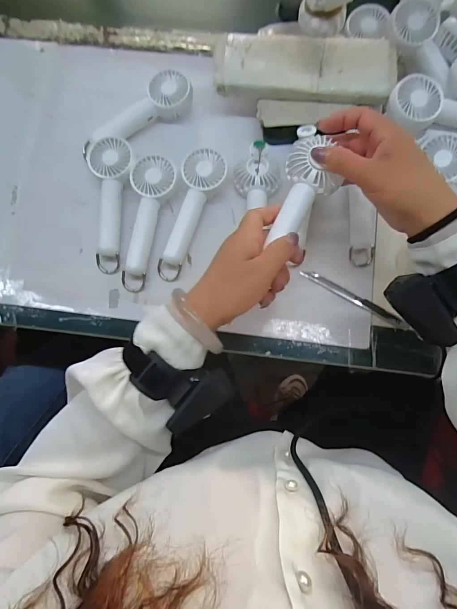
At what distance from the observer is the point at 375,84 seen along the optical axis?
1.336ft

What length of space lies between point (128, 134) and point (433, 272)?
0.39 meters

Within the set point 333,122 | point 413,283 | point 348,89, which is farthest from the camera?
point 348,89

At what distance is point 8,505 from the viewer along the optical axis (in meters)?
0.26

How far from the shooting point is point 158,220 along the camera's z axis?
43.5 cm

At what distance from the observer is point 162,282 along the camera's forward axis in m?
0.42

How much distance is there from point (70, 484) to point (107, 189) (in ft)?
1.06

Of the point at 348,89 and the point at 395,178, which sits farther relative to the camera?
the point at 348,89

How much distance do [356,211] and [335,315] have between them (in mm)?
127

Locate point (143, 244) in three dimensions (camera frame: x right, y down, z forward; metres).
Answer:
(-0.103, -0.072, 0.422)

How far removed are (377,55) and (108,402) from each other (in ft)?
1.60

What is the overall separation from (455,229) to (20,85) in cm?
58.3

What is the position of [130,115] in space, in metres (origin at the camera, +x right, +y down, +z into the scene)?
(-0.125, -0.242, 0.447)

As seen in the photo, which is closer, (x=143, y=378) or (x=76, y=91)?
(x=143, y=378)

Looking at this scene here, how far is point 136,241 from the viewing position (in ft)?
1.38

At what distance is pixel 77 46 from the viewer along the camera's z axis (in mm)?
510

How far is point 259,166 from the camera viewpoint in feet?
1.39

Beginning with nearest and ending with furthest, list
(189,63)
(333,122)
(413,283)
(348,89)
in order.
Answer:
(413,283), (333,122), (348,89), (189,63)

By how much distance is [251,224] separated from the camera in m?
0.32

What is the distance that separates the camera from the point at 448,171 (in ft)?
1.33

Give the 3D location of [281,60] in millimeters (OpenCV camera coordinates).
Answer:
(64, -293, 419)

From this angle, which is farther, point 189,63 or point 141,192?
point 189,63

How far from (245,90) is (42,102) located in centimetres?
29.2
